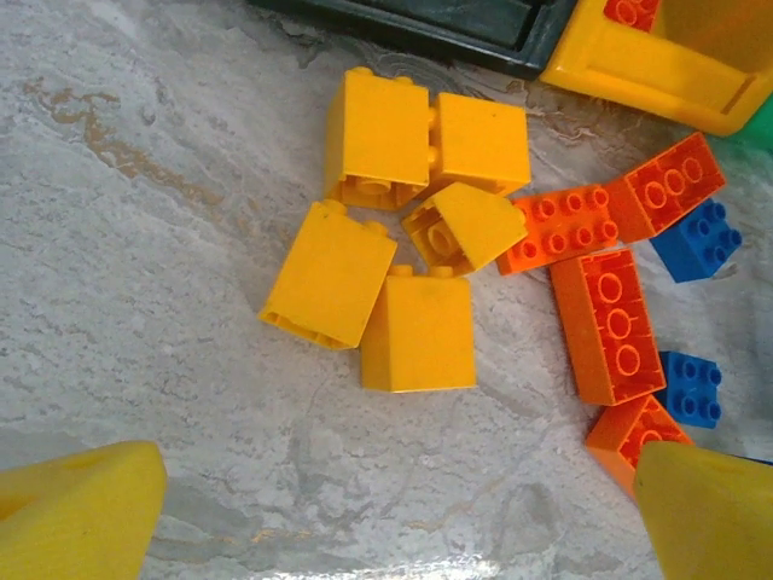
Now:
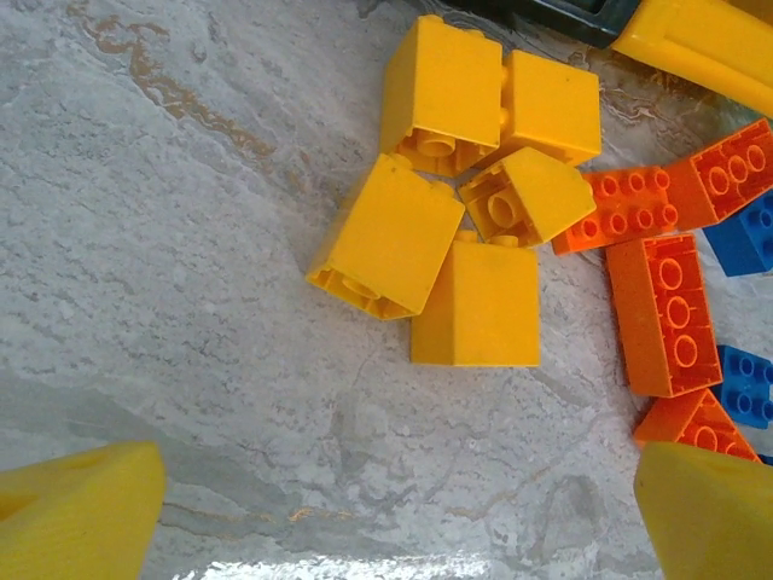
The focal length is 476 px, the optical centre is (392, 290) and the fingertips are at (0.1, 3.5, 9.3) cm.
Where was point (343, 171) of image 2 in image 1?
[290, 213]
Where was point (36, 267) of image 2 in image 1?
[5, 325]
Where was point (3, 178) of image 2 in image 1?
out of view
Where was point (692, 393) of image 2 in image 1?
[636, 399]
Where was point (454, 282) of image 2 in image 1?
[389, 315]
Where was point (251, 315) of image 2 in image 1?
[208, 354]
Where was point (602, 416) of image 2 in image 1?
[554, 425]
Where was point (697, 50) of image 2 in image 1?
[621, 76]
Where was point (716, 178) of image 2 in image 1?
[653, 192]
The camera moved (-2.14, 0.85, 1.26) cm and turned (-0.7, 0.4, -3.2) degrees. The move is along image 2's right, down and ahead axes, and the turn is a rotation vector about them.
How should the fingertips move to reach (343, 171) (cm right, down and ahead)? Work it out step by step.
In image 1: (290, 213)
Lens distortion: small
Without the rotation = (290, 213) rotated by (0.7, -0.4, 3.2) degrees = (291, 201)
Shift in x = 291 - 343 = -52 px
Pixels from centre = 291 - 392 = -101 px
Depth = (focal length * move right - pixels from centre * move ahead) / shift = (476 * (-2.14) - (-101) * 1.26) / (-52) = (-1018.64 - (-127.26)) / (-52) = -891.38 / (-52) = 17.1 cm
Right of the camera = (x - centre x) * depth / focal length = (343 - 392) * 17.1 / 476 = -1.8 cm
Down from the camera = (y - centre y) * depth / focal length = (171 - 290) * 17.1 / 476 = -4.3 cm
Offset = (right, down, depth) - fingertips = (-1.8, -4.3, 17.1) - (0.1, 3.5, 9.3) = (-1.9, -7.8, 7.8) cm
Between the fingers? no
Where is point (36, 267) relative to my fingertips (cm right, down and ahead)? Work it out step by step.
In image 1: (5, 325)
Lens distortion: small
Without the rotation = (5, 325) rotated by (0.7, -0.4, 3.2) degrees = (-2, 297)
Shift in x = -2 - 36 = -38 px
Pixels from centre = -2 - 392 = -394 px
Depth = (focal length * move right - pixels from centre * move ahead) / shift = (476 * (-2.14) - (-394) * 1.26) / (-38) = (-1018.64 - (-496.44)) / (-38) = -522.2 / (-38) = 13.7 cm
Right of the camera ~ -10.4 cm
Down from the camera ~ -0.7 cm
Offset = (right, down, depth) - fingertips = (-10.4, -0.7, 13.7) - (0.1, 3.5, 9.3) = (-10.5, -4.2, 4.4) cm
Between the fingers? no
